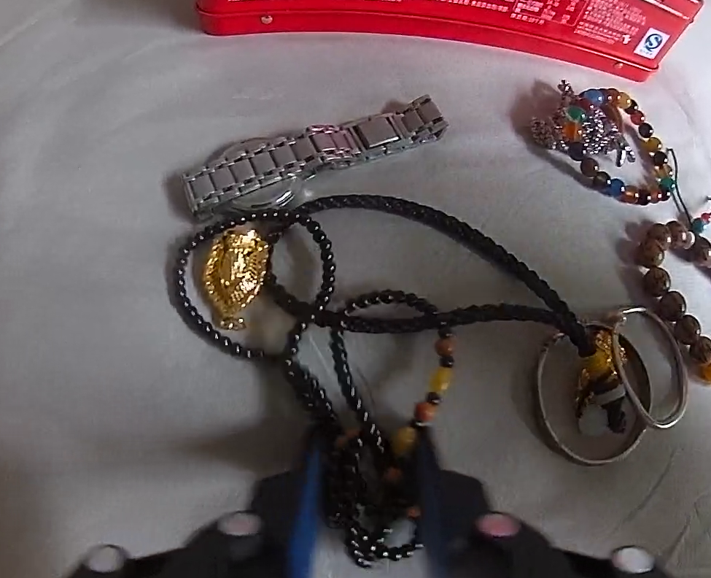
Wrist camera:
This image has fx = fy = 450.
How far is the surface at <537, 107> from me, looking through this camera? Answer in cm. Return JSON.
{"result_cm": 18}
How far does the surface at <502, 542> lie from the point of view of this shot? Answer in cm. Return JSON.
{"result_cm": 7}
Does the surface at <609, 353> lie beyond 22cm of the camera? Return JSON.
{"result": false}
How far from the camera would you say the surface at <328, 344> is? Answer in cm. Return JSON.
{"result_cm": 13}
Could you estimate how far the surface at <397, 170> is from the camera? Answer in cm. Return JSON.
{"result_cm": 15}
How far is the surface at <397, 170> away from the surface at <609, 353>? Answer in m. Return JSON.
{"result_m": 0.09}
